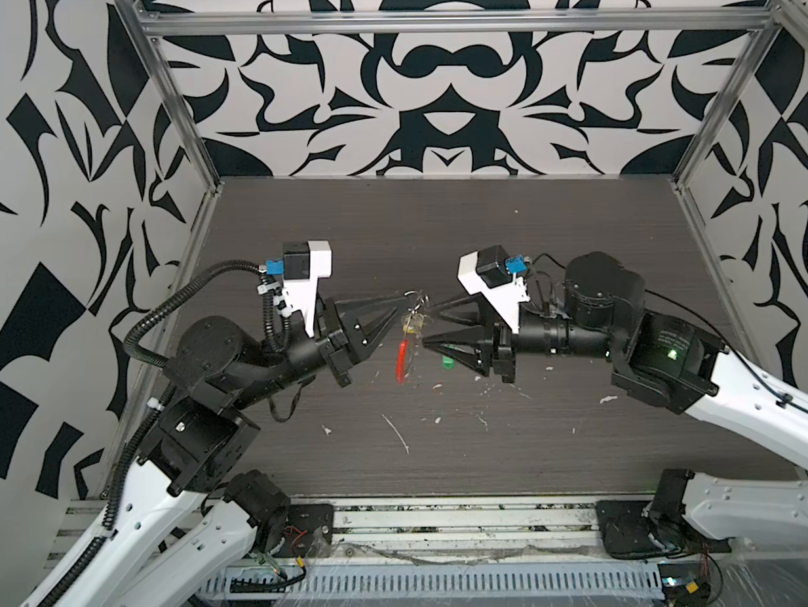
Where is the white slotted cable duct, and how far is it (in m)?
(217, 579), 0.716 m
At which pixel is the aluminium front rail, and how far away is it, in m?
(417, 526), 0.761 m
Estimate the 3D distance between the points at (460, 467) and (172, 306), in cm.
59.5
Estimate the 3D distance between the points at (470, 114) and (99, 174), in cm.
74.6
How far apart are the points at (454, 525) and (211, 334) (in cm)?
53.5
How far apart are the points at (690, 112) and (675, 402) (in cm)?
87.8
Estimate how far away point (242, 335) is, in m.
0.45
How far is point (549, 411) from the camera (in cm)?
87.1
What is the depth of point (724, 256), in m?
1.12
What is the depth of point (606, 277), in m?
0.46
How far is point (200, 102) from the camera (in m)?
1.10
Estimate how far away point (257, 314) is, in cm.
47.6
